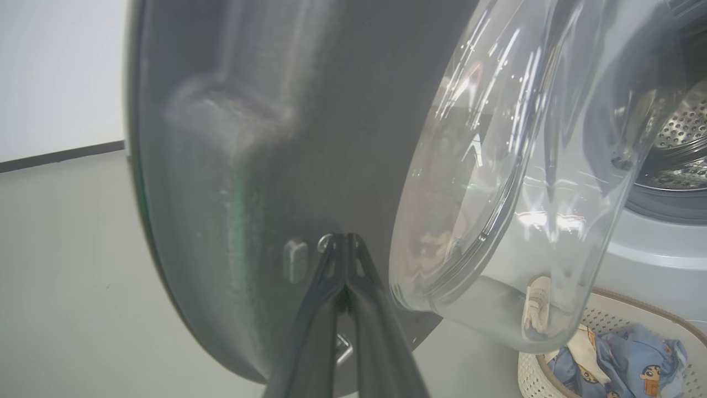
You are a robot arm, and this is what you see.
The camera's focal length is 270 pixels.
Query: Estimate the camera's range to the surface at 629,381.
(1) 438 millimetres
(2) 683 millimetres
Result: 1
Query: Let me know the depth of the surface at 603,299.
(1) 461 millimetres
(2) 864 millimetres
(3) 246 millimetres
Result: 1
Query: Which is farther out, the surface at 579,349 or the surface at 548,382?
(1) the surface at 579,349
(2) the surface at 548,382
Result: 1
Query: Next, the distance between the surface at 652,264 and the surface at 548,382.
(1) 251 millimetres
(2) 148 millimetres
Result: 1
